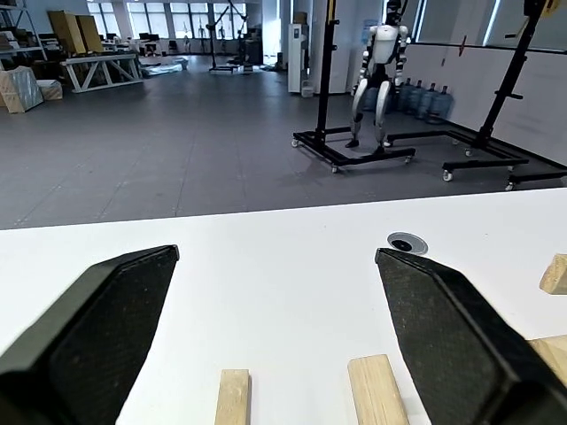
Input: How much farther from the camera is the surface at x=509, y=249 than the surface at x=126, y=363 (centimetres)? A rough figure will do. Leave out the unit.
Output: 35
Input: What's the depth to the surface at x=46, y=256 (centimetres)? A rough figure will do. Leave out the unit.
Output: 39
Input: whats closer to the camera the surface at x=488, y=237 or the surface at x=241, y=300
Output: surface at x=241, y=300
